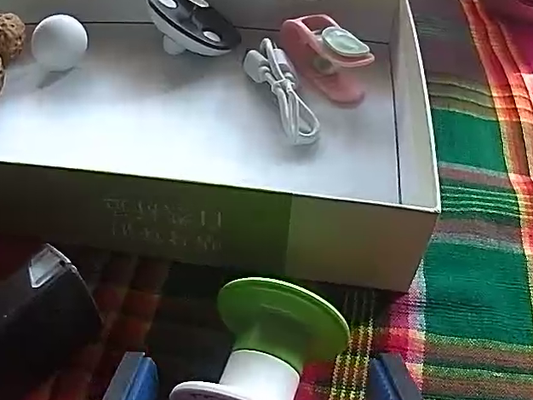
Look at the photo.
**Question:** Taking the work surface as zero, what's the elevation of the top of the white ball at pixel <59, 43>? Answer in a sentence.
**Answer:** It reaches 0.026 metres.

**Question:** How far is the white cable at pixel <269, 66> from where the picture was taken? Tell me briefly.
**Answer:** About 0.205 metres from the camera.

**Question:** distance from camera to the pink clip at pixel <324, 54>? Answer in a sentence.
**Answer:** The camera is 0.200 metres from the pink clip at pixel <324, 54>.

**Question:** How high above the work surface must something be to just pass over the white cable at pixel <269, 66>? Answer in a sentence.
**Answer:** It reaches 0.019 metres.

